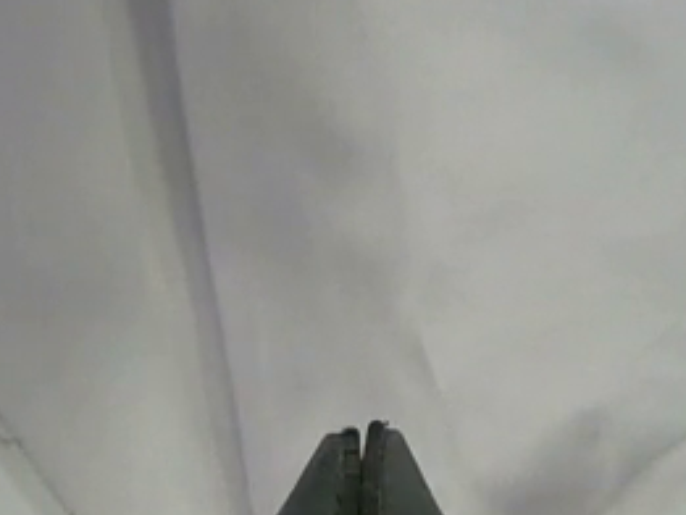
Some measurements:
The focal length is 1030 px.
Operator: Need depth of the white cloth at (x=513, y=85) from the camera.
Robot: 8 in.
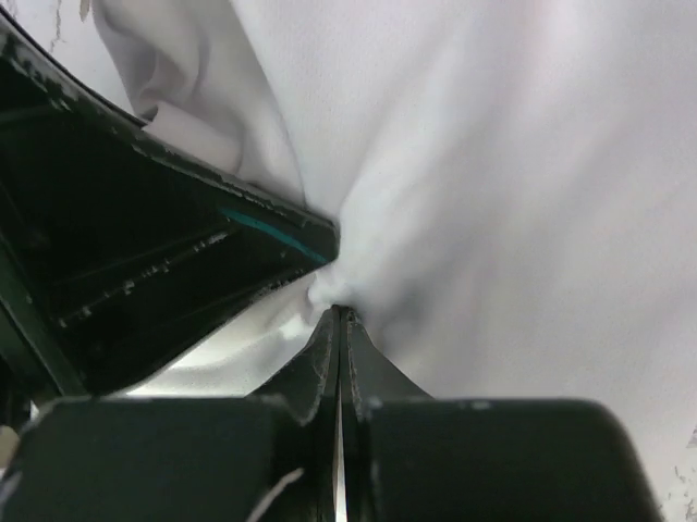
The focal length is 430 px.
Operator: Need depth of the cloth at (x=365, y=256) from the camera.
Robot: 6 in.
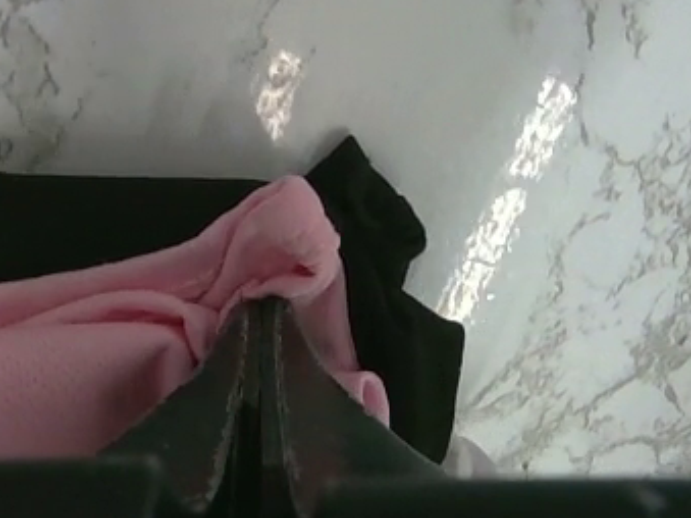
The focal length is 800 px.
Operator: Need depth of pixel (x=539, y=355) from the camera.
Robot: 8 in.
